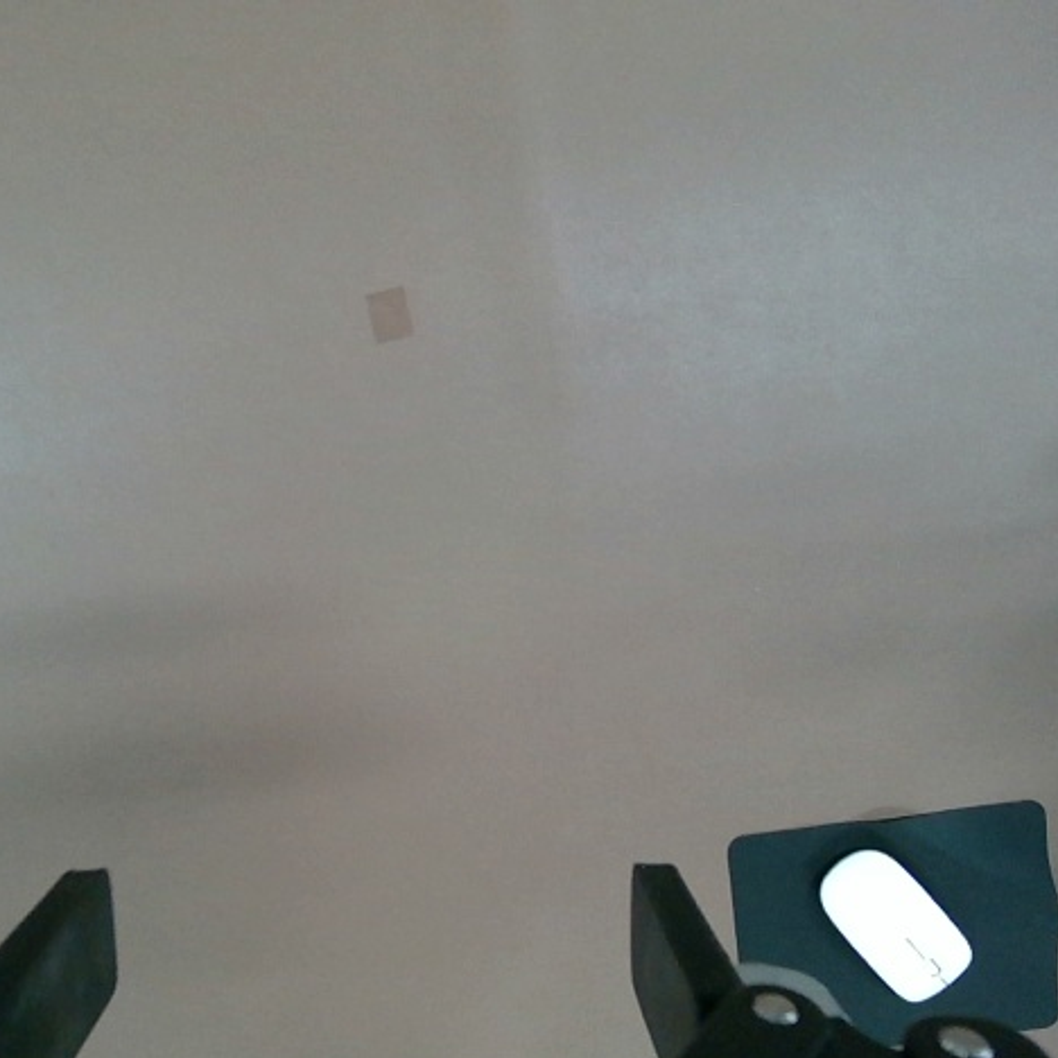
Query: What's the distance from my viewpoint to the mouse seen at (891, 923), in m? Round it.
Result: About 0.55 m
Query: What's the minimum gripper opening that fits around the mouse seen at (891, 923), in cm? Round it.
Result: About 6 cm
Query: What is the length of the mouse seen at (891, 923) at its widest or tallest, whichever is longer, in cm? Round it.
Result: About 11 cm
